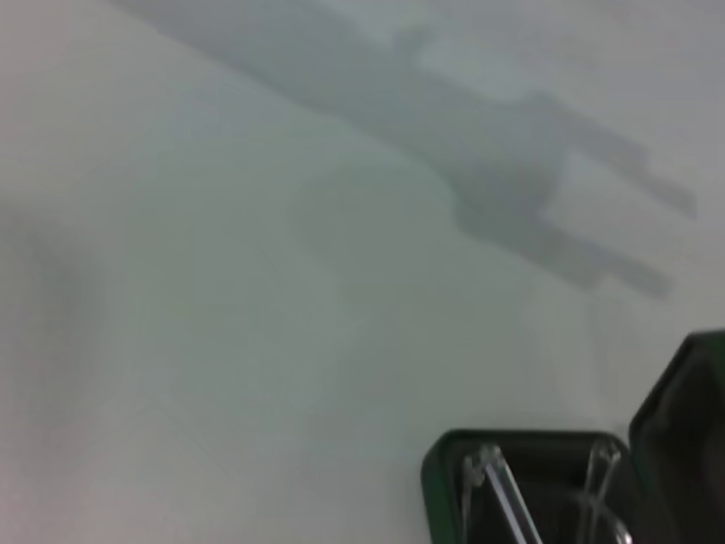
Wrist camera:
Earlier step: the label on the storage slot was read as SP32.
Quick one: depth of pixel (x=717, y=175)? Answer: Roughly 39.9 cm
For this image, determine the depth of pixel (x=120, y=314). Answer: Roughly 25.9 cm
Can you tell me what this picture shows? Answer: A blurry view of a pale surface with a gripper-shaped shadow across it and an open dark green case holding clear, shiny items at the lower right.
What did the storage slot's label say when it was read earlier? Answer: SP32
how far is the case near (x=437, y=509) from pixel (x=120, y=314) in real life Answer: Roughly 11.2 cm
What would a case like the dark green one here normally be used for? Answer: Storing and protecting small items
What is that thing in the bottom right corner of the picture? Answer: An open dark case
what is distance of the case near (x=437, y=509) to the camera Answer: Roughly 24.9 cm
